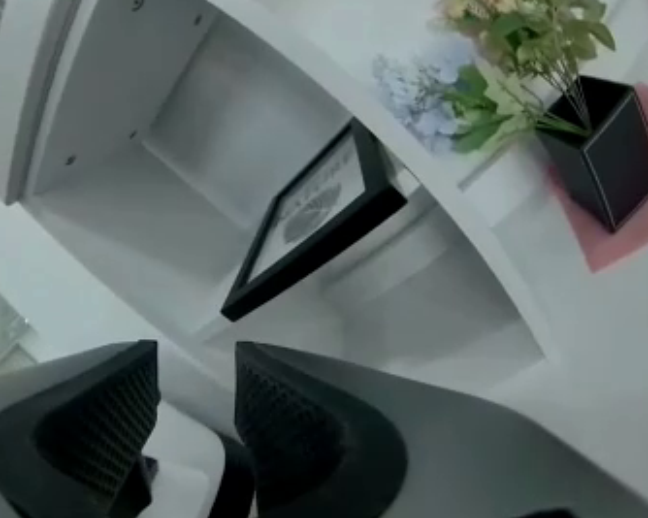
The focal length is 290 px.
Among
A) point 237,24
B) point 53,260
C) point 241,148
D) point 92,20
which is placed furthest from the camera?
point 53,260

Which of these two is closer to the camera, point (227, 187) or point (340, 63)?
point (340, 63)

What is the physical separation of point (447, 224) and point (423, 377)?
0.711 feet

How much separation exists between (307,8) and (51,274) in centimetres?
96.7

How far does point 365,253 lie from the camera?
503mm

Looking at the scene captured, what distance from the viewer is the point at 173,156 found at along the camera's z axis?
40.2 cm

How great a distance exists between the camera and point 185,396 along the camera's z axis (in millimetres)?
846

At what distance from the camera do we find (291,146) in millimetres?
402

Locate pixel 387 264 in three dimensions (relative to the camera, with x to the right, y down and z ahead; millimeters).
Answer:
(102, 10, 505)

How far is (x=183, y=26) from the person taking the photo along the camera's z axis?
0.745ft

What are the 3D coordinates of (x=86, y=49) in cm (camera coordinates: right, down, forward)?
(-16.3, -15.3, 12.9)

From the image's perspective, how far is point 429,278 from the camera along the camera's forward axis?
0.48 m

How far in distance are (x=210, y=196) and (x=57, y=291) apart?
0.73m

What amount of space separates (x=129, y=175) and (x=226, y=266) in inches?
7.41

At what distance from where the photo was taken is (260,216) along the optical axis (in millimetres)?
462

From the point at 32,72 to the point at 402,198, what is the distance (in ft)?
0.89

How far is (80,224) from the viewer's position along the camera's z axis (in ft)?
0.77

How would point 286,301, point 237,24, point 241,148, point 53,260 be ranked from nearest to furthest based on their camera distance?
point 237,24, point 241,148, point 286,301, point 53,260

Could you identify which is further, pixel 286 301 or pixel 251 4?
pixel 286 301

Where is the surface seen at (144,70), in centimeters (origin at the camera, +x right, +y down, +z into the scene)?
(-17.9, -20.1, 22.8)

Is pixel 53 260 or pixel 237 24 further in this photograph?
pixel 53 260

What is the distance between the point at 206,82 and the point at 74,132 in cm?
21.5

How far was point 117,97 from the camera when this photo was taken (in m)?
0.22
